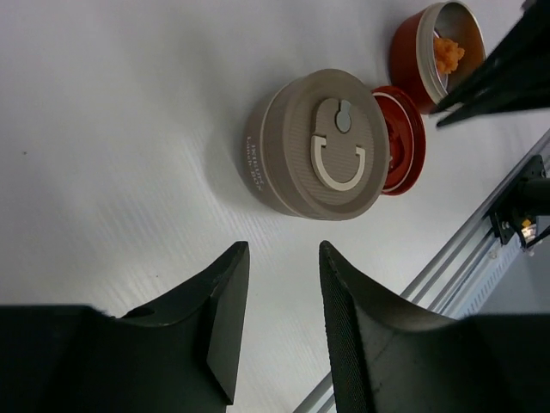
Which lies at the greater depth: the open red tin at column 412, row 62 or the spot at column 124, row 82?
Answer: the open red tin at column 412, row 62
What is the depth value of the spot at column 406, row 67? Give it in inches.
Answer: 14.0in
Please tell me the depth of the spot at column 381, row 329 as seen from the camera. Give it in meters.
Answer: 0.056m
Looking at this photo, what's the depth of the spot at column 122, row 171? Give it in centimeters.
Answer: 23.0cm
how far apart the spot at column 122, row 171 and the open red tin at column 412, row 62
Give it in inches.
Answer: 11.9in
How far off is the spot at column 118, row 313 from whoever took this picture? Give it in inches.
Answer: 9.1in
